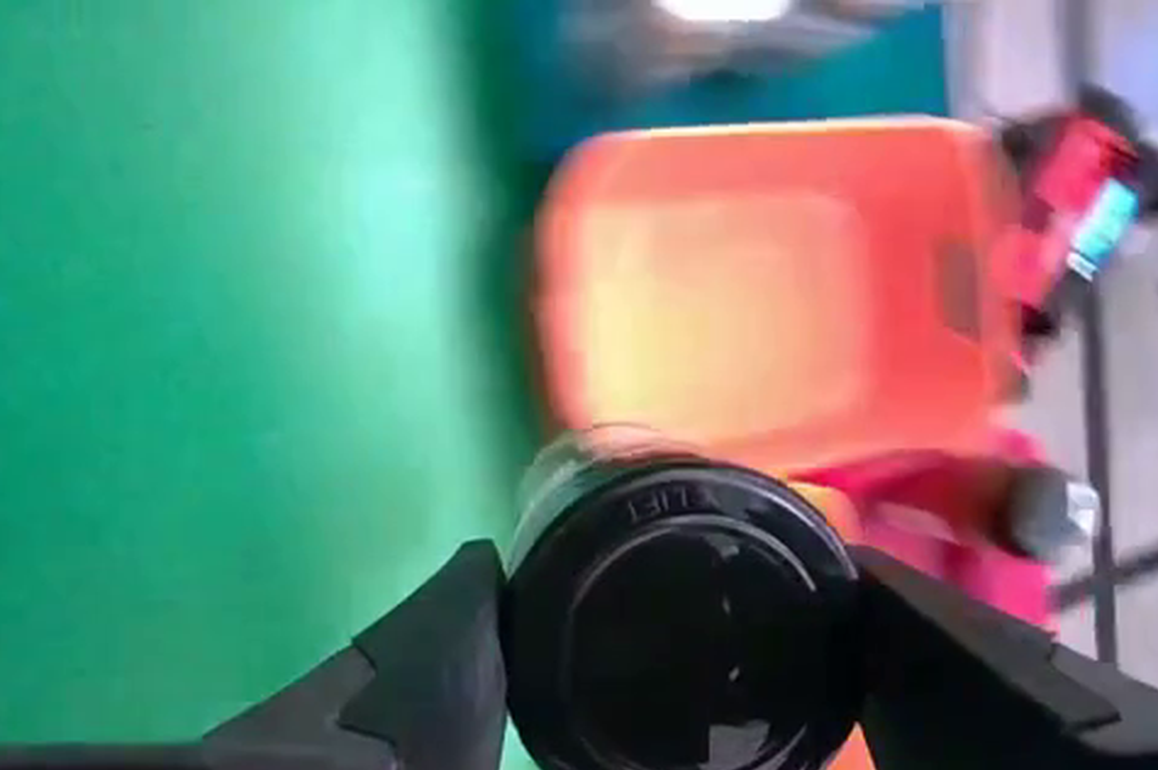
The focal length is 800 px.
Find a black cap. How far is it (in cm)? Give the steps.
Position in the image: (542, 659)
Edges: (506, 619), (859, 669)
Apparent span = √((859 − 506)² + (669 − 619)²) = 357 px
Actual span ≈ 4.2 cm
Depth = focal length × actual span ÷ apparent span = 800 × 4.2 ÷ 357 = 9.4 cm
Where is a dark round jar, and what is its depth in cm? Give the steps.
Position in the image: (683, 656)
Edges: (504, 621), (855, 667)
Apparent span = √((855 − 504)² + (667 − 621)²) = 354 px
Actual span ≈ 4.1 cm
Depth = focal length × actual span ÷ apparent span = 800 × 4.1 ÷ 354 = 9.3 cm
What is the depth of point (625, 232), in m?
0.354
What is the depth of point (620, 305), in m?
0.358
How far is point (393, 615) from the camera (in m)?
0.084
